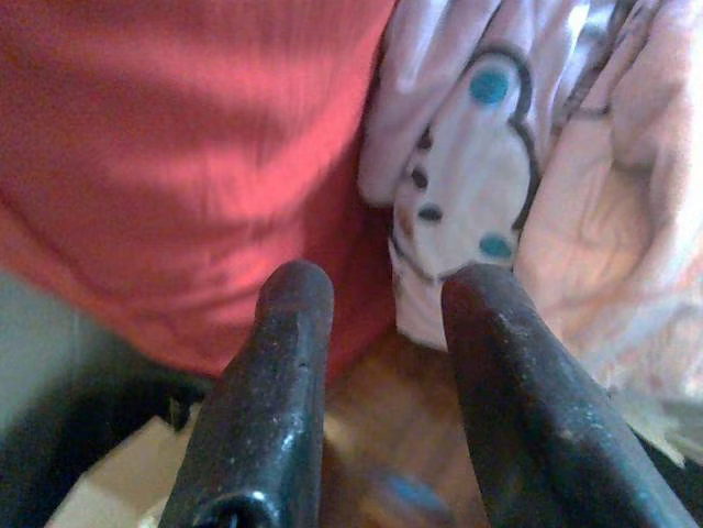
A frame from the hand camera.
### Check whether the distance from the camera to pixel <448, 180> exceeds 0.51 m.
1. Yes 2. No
2

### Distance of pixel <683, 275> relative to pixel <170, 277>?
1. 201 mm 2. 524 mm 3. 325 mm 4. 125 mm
3

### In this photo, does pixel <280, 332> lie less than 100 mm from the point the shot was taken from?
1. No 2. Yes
2

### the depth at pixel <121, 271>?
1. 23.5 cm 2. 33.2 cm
1

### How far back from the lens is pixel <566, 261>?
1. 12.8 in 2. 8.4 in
1

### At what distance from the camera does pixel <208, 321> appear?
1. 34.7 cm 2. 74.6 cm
1

